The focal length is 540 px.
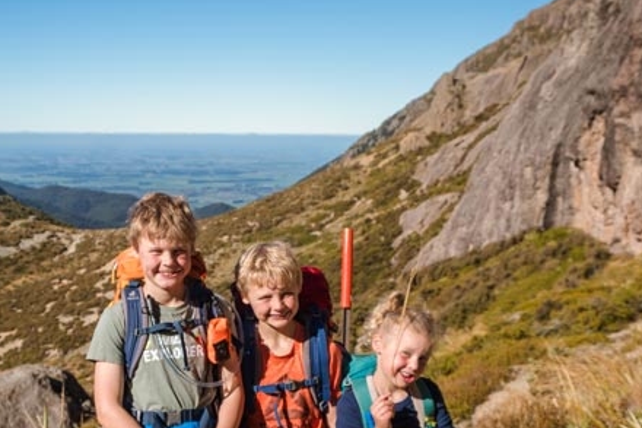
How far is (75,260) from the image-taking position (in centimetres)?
5839

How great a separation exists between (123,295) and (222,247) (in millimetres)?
44769

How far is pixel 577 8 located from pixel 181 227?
906 inches

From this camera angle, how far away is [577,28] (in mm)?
22011

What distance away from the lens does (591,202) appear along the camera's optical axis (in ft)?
59.6

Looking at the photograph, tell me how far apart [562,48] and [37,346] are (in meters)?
38.0

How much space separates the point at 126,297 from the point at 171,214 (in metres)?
0.47

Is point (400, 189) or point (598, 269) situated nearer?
point (598, 269)

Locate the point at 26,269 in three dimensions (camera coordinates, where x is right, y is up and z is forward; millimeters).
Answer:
(-35553, -6643, 60161)

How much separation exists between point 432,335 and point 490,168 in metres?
21.7

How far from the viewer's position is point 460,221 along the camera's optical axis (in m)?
24.3

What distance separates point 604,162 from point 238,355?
17043 mm

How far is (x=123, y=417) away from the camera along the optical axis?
2.38 meters

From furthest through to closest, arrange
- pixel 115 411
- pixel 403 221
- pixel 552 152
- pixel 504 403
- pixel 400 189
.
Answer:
pixel 400 189
pixel 403 221
pixel 552 152
pixel 504 403
pixel 115 411

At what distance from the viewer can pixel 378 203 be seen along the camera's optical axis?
144 ft

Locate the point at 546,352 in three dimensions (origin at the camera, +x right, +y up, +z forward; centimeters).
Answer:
(357, -230, 939)

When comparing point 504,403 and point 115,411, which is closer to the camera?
point 115,411

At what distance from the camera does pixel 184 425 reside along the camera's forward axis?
2.50 metres

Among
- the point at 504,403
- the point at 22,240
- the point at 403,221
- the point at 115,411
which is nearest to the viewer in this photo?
the point at 115,411

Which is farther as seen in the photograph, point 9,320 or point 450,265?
point 9,320

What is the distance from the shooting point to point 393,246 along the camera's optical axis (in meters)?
32.4

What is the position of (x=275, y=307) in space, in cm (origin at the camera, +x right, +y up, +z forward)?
(-25, -48, 273)

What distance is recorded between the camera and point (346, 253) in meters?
3.19
